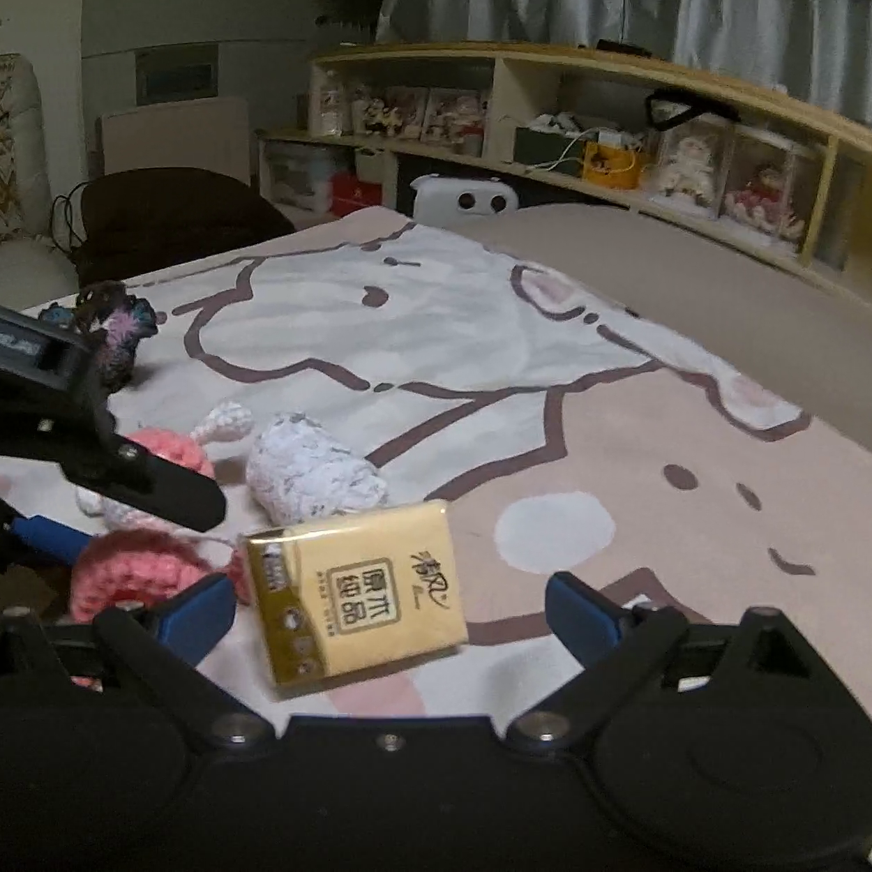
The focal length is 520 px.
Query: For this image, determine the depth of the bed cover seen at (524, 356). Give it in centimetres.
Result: 35.9 cm or so.
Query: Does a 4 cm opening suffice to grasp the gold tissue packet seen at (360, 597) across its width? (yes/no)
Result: No.
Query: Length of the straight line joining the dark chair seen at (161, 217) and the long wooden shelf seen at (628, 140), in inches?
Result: approx 38.9 in
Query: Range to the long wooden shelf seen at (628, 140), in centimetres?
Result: It's roughly 84.5 cm from the lens.
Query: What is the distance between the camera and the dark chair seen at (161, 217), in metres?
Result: About 0.947 m.
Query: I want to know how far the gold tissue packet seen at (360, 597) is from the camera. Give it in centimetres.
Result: It's about 16.7 cm away.
